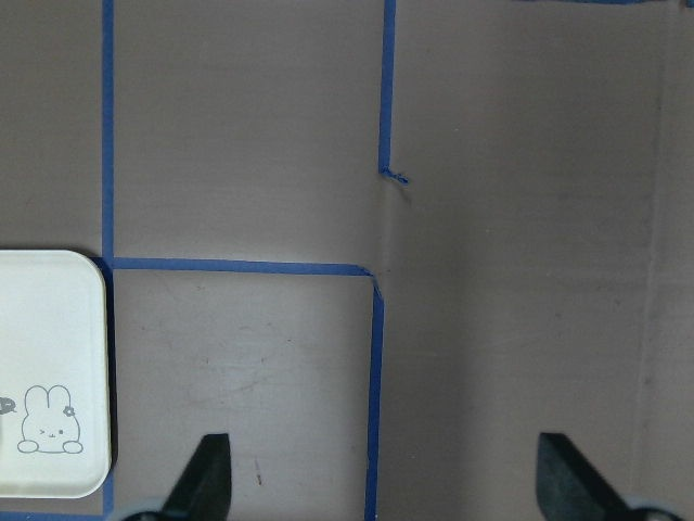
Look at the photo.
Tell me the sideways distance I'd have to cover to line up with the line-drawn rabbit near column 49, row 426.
Best guess: 28.6 centimetres left.
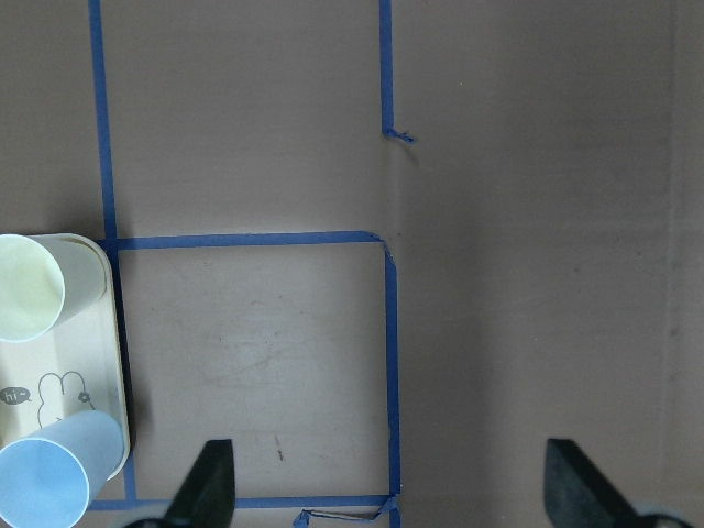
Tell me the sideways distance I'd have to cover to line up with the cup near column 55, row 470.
Best guess: 26.8 centimetres left.
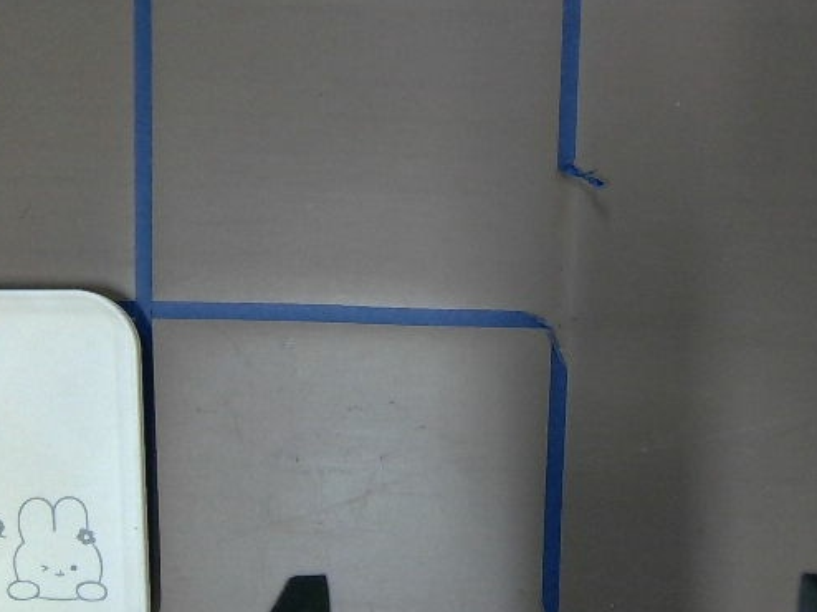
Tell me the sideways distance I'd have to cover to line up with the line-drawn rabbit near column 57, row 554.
Best guess: 28.3 centimetres left.
